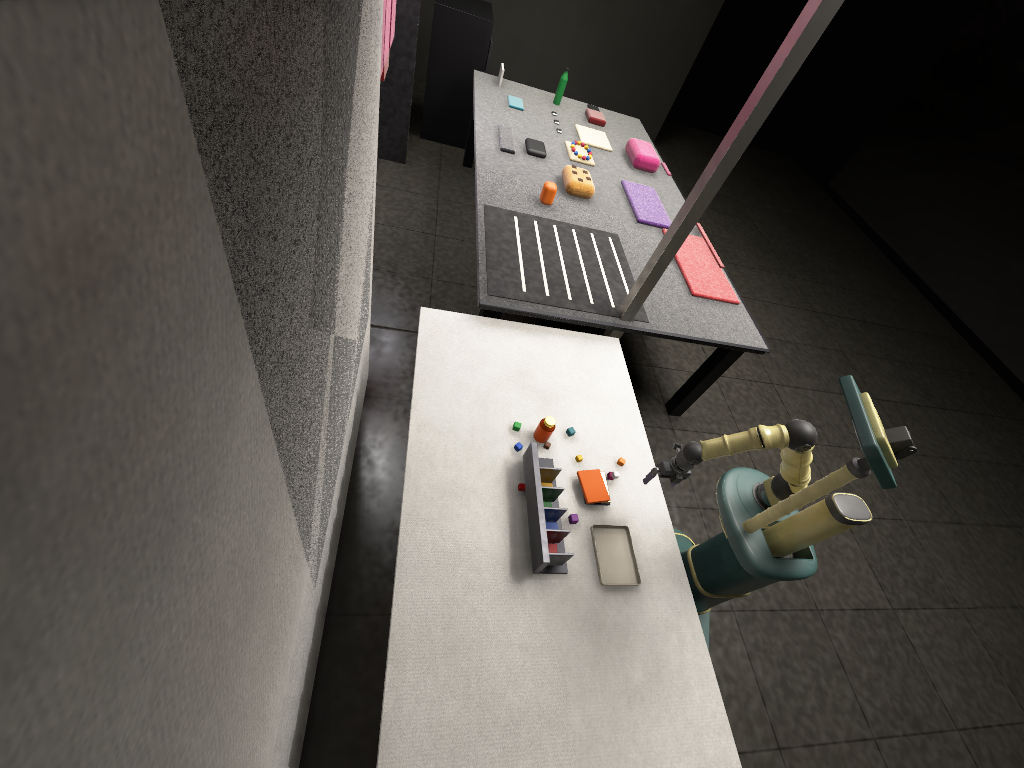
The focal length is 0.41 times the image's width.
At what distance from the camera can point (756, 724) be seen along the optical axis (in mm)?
2162

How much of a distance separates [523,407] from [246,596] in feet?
4.67

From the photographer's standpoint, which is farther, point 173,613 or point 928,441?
point 928,441

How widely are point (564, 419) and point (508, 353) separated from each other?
1.429 feet

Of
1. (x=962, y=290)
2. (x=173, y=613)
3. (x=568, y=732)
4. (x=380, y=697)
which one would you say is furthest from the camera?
(x=962, y=290)

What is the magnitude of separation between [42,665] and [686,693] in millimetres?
1698

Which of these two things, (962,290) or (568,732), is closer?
(568,732)

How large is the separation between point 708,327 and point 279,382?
2476 millimetres

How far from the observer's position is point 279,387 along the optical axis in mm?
717

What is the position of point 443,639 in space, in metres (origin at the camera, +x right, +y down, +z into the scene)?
(-0.211, 0.786, 1.364)

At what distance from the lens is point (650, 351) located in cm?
370.4

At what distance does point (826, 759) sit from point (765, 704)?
13.25 inches

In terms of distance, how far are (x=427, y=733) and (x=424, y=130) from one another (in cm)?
523.8

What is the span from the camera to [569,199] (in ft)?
10.28

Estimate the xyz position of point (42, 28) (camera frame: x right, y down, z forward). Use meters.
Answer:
(-0.224, -0.169, 0.211)

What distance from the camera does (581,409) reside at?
6.865ft

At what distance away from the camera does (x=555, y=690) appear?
136.2cm

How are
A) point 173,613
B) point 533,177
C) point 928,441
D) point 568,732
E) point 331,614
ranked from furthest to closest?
point 928,441 → point 533,177 → point 331,614 → point 568,732 → point 173,613

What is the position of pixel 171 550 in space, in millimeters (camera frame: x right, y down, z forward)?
(-315, 154, 410)

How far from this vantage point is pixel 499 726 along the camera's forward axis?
127.0 cm

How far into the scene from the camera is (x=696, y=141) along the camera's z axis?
7.48m

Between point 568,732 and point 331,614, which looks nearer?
point 568,732

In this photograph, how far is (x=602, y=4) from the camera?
17.482ft
